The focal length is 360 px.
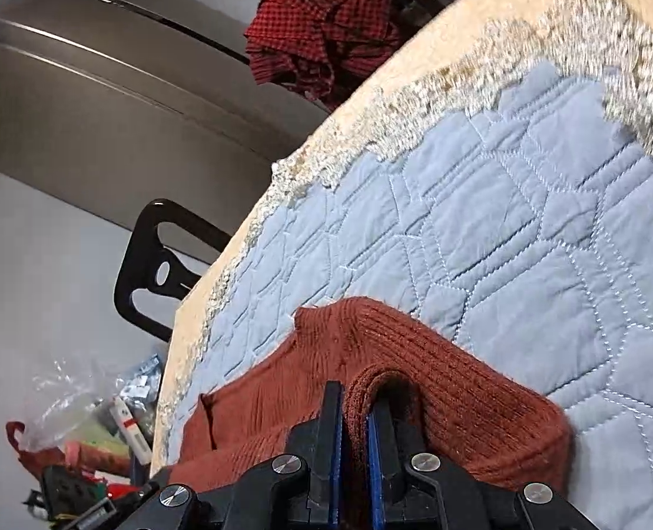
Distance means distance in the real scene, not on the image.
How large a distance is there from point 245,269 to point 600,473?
370mm

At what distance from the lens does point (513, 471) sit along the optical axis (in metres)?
0.08

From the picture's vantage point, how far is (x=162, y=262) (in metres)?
0.85

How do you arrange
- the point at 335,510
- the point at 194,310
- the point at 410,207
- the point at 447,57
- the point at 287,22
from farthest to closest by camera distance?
the point at 287,22
the point at 194,310
the point at 447,57
the point at 410,207
the point at 335,510

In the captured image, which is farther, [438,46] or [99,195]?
[99,195]

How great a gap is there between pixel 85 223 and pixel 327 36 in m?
1.02

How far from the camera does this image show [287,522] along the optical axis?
0.06 m

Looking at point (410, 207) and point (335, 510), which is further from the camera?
point (410, 207)

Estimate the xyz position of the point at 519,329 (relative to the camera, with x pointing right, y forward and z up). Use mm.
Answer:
(64, 108, -21)

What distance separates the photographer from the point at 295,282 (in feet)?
0.89

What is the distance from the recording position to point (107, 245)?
113.7 cm

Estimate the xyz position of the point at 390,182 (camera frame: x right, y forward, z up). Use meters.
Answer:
(0.038, 0.216, 0.051)

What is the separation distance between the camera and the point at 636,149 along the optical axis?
86mm

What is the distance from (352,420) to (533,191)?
10.8 cm

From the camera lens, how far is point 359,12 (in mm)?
704

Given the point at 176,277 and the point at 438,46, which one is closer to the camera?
the point at 438,46

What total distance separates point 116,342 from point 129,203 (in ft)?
1.55

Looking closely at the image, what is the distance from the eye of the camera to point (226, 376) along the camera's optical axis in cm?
31.7

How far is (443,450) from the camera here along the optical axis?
0.312ft

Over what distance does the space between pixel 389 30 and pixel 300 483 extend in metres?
0.92

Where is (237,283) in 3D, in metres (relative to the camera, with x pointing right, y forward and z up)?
(-0.101, 0.403, -0.020)

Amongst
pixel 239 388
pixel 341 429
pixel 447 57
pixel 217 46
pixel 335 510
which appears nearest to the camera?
pixel 335 510

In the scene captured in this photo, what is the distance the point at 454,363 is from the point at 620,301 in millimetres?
57
